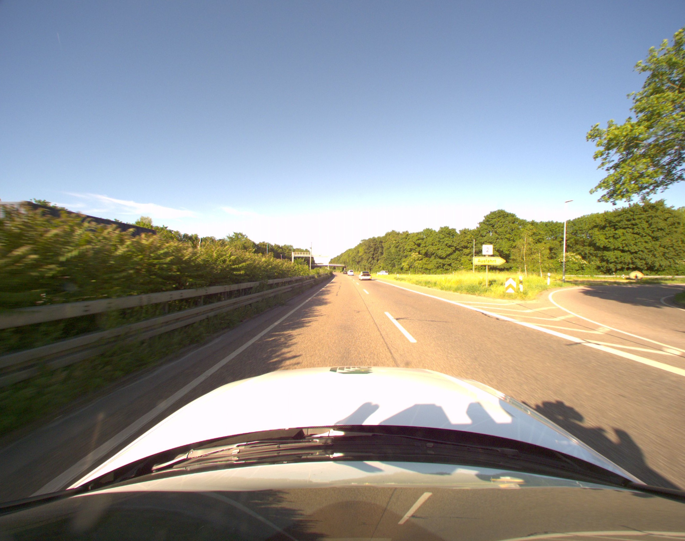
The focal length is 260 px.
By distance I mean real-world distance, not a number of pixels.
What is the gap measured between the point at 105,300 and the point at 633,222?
75932 mm

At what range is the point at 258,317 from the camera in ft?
29.8

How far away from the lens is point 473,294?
50.7ft

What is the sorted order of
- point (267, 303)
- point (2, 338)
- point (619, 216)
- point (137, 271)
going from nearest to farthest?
1. point (2, 338)
2. point (137, 271)
3. point (267, 303)
4. point (619, 216)

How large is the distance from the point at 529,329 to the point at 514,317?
1672 mm

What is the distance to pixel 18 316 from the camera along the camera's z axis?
9.02 ft

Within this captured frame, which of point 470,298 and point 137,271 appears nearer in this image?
point 137,271

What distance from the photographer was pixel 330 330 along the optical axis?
6684 mm

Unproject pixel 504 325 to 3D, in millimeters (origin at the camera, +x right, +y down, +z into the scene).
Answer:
(4339, 1544, 7080)

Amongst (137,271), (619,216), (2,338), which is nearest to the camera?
(2,338)

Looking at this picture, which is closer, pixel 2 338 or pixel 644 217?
pixel 2 338

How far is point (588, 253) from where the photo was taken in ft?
181

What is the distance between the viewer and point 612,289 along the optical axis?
22.4m

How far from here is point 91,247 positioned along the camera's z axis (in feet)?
11.6

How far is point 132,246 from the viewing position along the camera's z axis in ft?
15.5

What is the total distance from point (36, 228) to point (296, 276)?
16791 millimetres

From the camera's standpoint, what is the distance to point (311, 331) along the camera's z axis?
6608 millimetres

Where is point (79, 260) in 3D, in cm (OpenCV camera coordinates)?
(-451, -15, 431)

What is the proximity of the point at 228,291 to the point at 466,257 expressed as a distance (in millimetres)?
73987

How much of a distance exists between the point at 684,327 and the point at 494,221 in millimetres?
64959

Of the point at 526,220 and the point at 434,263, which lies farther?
the point at 434,263

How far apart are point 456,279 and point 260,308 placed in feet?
65.7

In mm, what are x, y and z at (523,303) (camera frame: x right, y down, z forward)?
(7891, 1525, 11505)
